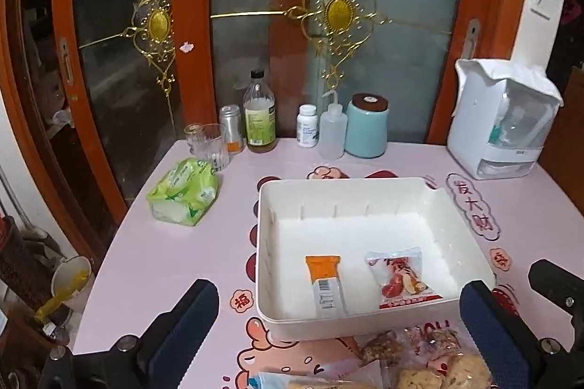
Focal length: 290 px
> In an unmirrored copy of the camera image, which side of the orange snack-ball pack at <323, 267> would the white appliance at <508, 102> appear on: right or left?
right
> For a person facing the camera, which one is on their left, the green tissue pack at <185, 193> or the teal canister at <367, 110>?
the teal canister
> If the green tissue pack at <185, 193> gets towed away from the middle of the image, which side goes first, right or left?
left
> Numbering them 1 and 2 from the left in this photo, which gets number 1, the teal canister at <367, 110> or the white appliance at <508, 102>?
the teal canister
